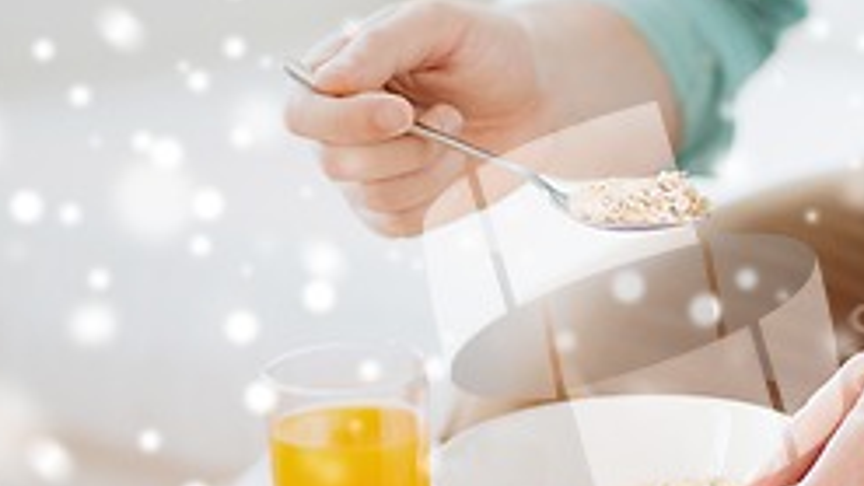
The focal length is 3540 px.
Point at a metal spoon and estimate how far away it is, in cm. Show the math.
Pixel: (512, 166)
Endpoints: (285, 68), (683, 225)
Span in pixels = sqrt((683 - 285)^2 + (225 - 68)^2) = 428 px
True span ≈ 18.9 cm
Depth = focal length * true span / span in pixels = 3540 * 18.9 / 428 = 156.3 cm
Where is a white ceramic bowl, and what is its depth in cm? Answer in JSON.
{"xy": [592, 466], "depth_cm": 147.7}
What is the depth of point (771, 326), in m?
1.825
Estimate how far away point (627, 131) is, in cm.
178.3
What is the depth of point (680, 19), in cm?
190.3
